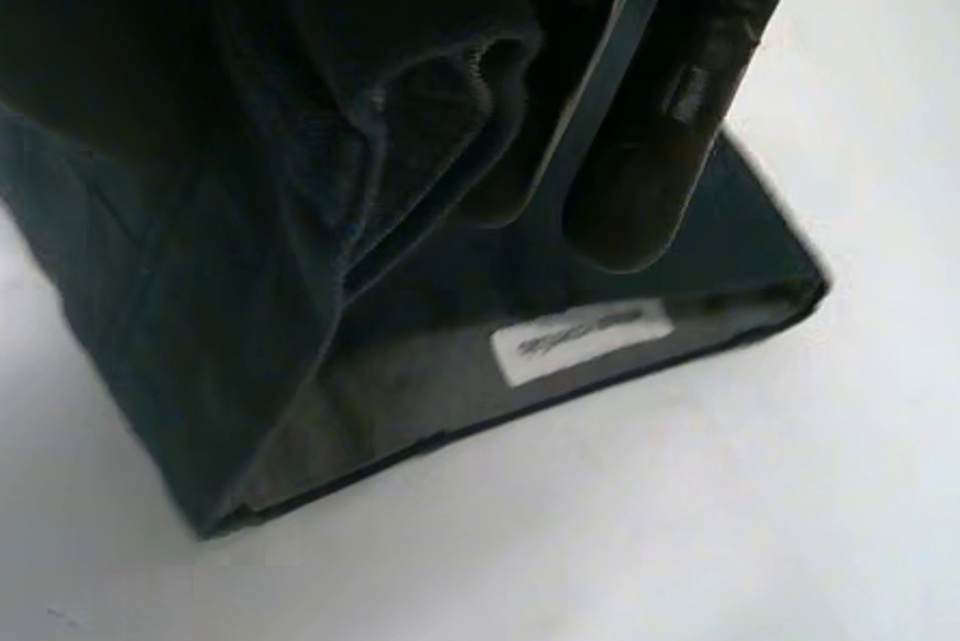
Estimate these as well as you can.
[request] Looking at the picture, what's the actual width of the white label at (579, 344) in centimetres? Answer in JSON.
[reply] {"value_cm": 1.7}
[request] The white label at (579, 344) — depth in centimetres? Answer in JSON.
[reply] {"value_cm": 26.8}
